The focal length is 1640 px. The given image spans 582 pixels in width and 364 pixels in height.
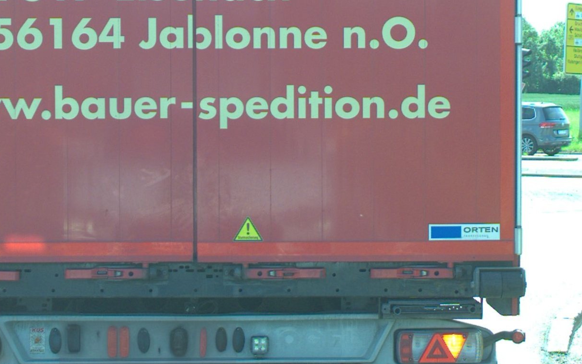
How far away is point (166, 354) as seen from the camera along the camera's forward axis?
21.4ft

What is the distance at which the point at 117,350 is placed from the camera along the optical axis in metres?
6.59

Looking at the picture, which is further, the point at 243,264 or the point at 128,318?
the point at 128,318

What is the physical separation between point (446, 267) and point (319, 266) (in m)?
0.50

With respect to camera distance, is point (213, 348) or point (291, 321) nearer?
point (213, 348)

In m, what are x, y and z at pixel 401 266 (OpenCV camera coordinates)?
(0.42, 0.32, 6.33)

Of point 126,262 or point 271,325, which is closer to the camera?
point 126,262

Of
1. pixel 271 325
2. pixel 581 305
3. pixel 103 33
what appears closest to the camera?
pixel 103 33

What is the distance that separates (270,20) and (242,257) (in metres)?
0.93

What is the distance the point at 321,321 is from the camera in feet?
28.1

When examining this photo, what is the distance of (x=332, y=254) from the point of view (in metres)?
6.31

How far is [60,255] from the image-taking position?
20.6 ft

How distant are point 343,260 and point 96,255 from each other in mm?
949

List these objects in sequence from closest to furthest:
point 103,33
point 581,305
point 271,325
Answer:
1. point 103,33
2. point 271,325
3. point 581,305

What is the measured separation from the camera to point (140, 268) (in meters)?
6.42

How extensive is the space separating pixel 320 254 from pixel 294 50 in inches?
31.8

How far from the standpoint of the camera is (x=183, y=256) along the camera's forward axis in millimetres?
6322

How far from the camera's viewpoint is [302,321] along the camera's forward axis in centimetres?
854

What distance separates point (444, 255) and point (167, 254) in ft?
3.50

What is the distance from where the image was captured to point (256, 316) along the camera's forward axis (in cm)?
864

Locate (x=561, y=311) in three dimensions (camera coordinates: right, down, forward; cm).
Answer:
(211, 100, 1289)

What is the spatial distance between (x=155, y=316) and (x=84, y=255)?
228 cm

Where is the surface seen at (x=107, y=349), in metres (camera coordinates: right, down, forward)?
(-0.73, 0.66, 6.53)
